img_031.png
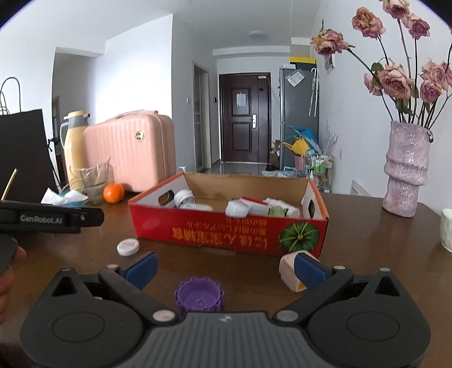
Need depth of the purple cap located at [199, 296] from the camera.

0.22 m, roughly.

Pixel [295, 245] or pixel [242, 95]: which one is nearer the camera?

Pixel [295, 245], I think.

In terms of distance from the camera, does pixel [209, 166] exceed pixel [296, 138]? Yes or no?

Yes.

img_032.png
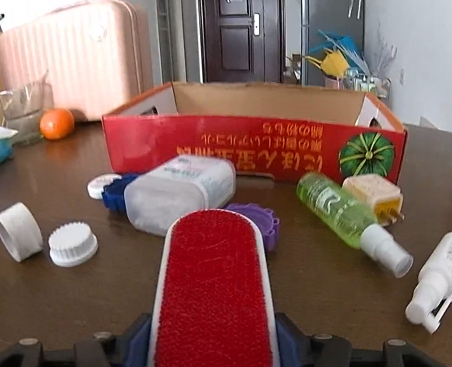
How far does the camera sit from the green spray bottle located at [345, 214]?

I'd estimate 0.25 m.

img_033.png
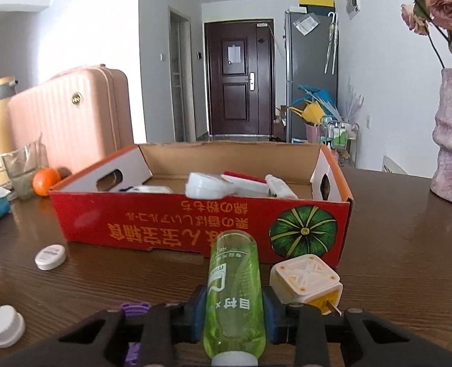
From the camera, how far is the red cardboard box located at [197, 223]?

The depth is 0.24 m.

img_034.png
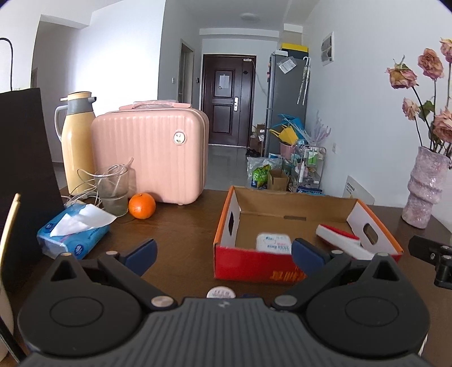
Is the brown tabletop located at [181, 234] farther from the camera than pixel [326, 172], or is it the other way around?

Pixel [326, 172] is further away.

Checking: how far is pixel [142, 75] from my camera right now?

Somewhere near 2.33 m.

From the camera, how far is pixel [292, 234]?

0.44 m from the camera.

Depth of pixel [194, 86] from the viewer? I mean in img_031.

Around 3.30 m.

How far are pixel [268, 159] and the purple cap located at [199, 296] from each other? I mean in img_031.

approx 4.69 m

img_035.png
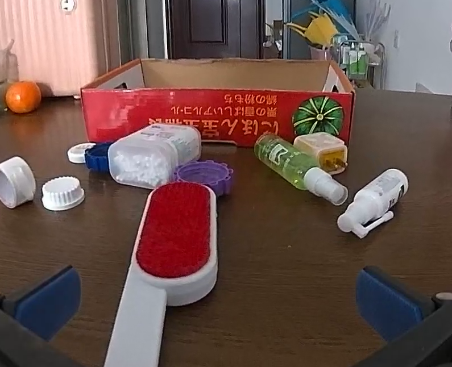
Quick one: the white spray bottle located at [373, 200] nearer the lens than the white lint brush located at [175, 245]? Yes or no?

No.

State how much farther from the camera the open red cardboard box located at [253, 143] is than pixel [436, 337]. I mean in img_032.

0.17 m behind.

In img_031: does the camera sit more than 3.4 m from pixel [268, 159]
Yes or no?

Yes.

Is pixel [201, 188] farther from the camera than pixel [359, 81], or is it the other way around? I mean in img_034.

It would be pixel [359, 81].

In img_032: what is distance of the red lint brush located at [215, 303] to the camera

It's roughly 0.13 m from the lens.

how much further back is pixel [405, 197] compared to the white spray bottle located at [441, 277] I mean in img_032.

0.15 m more distance.

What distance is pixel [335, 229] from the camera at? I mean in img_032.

Around 0.26 m.

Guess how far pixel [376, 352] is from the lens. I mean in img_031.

It's 0.03 m away.

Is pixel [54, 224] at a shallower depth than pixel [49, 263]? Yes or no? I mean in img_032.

No.

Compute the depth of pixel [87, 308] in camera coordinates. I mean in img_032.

I'd say 0.20 m.

